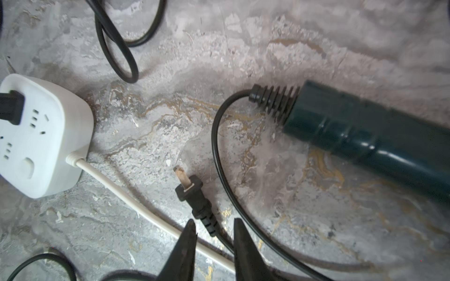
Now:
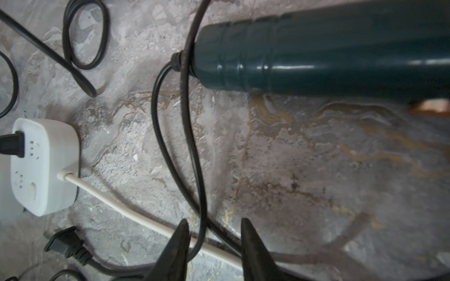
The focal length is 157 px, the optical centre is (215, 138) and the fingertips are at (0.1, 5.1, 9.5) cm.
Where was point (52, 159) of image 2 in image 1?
[65, 140]
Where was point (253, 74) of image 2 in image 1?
[355, 147]
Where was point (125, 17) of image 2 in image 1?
[188, 7]
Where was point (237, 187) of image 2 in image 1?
[277, 222]
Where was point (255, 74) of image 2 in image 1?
[357, 148]
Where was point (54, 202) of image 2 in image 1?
[55, 187]
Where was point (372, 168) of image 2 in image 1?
[397, 237]
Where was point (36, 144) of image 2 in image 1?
[44, 117]
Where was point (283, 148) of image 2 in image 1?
[329, 201]
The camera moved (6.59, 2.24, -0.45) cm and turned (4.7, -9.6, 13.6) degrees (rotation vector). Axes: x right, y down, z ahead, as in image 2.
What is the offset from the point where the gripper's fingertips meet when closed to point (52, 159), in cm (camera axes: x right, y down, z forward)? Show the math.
Same point in image 1: (65, 140)
Lens distortion: small
Corrected for the turn = (65, 140) rotated by (-4.7, 9.6, -13.6) degrees = (112, 180)
Shift in x = 112 − 52 = 60 px
Pixels from centre = 112 − 215 = -103 px
Depth = (focal length × move right − pixels from centre × move ahead) / shift = (157 × 6.59 − (-103) × (-0.45)) / 60 = (1034.63 − 46.35) / 60 = 988.28 / 60 = 16.5 cm
Right of the camera = (x − centre x) × depth / focal length = (52 − 215) × 16.5 / 157 = -17.1 cm
Down from the camera = (y − centre y) × depth / focal length = (159 − 138) × 16.5 / 157 = 2.2 cm
From the fingertips = (right, down, depth) − fingertips = (-17.1, 2.2, 16.5) − (0.1, 5.1, 9.5) = (-17.2, -2.9, 7.0) cm
If I closed now, would that point be between the fingertips? no
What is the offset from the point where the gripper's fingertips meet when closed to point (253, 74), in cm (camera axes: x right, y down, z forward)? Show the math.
Same point in image 1: (355, 147)
Lens distortion: small
Corrected for the turn = (355, 147) rotated by (-4.7, 9.6, -13.6) degrees = (410, 120)
Shift in x = 410 − 253 = 157 px
Pixels from centre = 410 − 215 = 195 px
Depth = (focal length × move right − pixels from centre × move ahead) / shift = (157 × 6.59 − 195 × (-0.45)) / 157 = (1034.63 − (-87.75)) / 157 = 1122.38 / 157 = 7.1 cm
Right of the camera ≈ 1.7 cm
Down from the camera ≈ -2.7 cm
From the fingertips = (right, down, depth) − fingertips = (1.7, -2.7, 7.1) − (0.1, 5.1, 9.5) = (1.6, -7.8, -2.4) cm
If I closed now, would that point be between the fingertips? no
